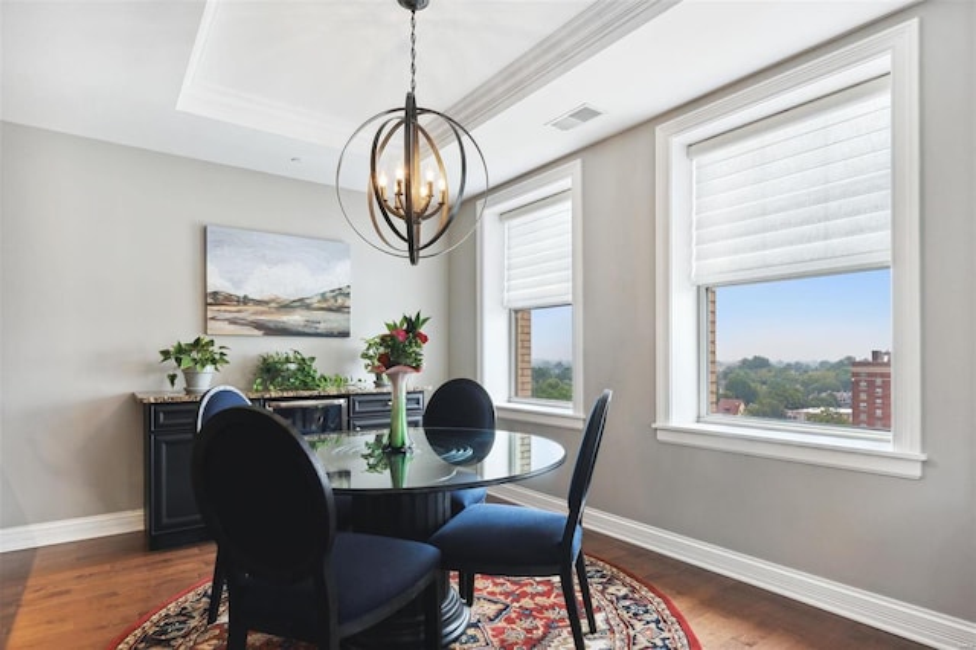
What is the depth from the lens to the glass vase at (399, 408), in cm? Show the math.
Opposite edges: (400, 365), (400, 452)
Physical span parallel to the image plane ≈ 37.3 cm
Span in pixels = 452 − 365 = 87 px
Focal length ≈ 570 px
Depth = focal length × physical span ÷ span in pixels = 570 × 37.3 ÷ 87 = 244.4 cm
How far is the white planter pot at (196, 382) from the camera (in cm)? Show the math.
Opposite edges: (181, 371), (215, 371)
Physical span parallel to the image plane ≈ 22.0 cm
Span in pixels = 215 − 181 = 34 px
Depth = focal length × physical span ÷ span in pixels = 570 × 22.0 ÷ 34 = 368.8 cm
